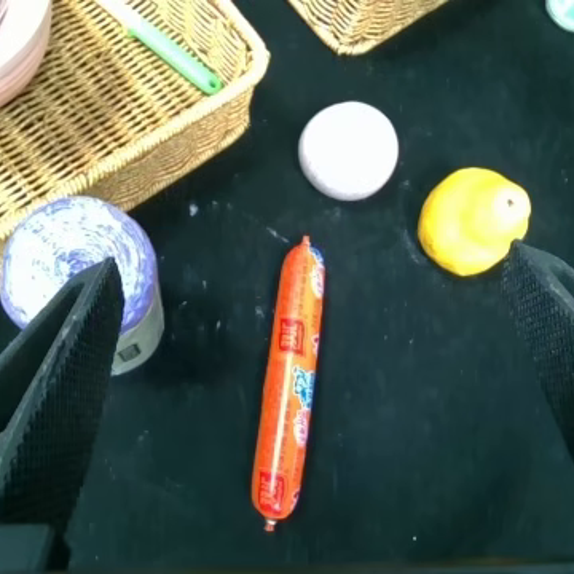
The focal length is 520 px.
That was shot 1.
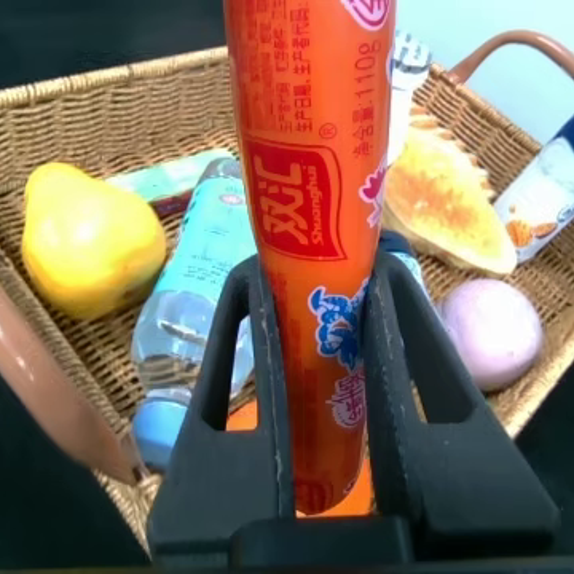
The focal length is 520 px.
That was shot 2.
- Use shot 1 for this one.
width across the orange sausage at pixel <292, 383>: 3.0 centimetres
